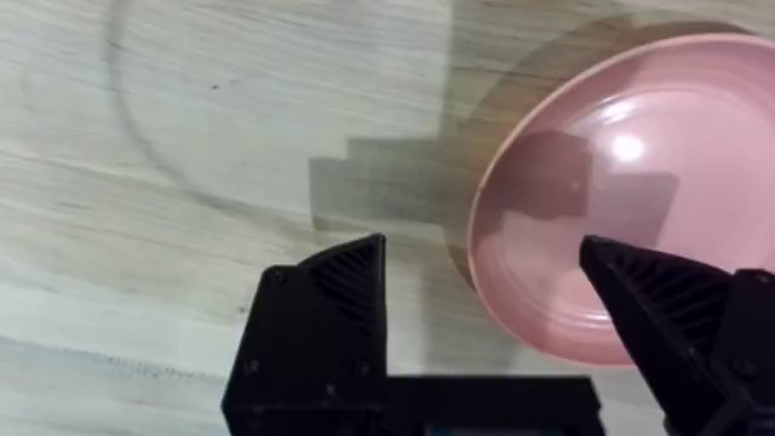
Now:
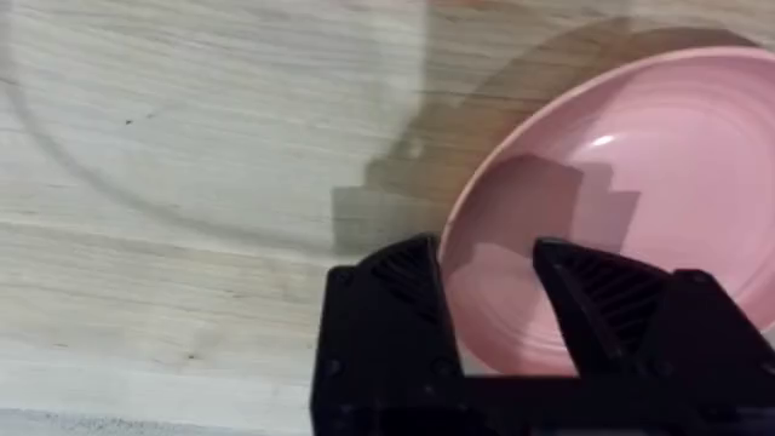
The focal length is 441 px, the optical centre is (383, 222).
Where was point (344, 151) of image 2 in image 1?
[391, 120]
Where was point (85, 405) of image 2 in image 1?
[143, 351]
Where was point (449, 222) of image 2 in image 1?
[481, 184]
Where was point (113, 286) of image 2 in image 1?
[182, 236]
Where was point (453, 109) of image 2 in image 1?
[488, 84]
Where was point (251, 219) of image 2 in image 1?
[306, 179]
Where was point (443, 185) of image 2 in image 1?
[477, 154]
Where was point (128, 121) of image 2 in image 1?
[215, 86]
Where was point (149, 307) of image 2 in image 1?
[211, 257]
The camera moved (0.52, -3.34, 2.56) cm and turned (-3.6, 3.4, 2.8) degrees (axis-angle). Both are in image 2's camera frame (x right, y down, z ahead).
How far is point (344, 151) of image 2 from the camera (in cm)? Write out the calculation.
In image 1: (391, 120)
Lens distortion: small
With the camera's turn undone = (391, 120) rotated by (3.6, -3.4, -2.8) degrees = (359, 91)
Disparity in y = 91 - 151 = -60 px
Pixels from centre = 91 - 222 = -131 px
Depth = (focal length * move down - pixels from centre * move ahead) / disparity = (441 * (-3.34) - (-131) * 2.56) / (-60) = (-1472.94 - (-335.36)) / (-60) = -1137.58 / (-60) = 19.0 cm
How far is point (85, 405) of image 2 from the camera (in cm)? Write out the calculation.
In image 1: (143, 351)
Lens distortion: small
With the camera's turn undone = (143, 351) rotated by (3.6, -3.4, -2.8) degrees = (119, 338)
Disparity in y = 338 - 405 = -67 px
Pixels from centre = 338 - 222 = 116 px
Depth = (focal length * move down - pixels from centre * move ahead) / disparity = (441 * (-3.34) - 116 * 2.56) / (-67) = (-1472.94 - 296.96) / (-67) = -1769.9 / (-67) = 26.4 cm
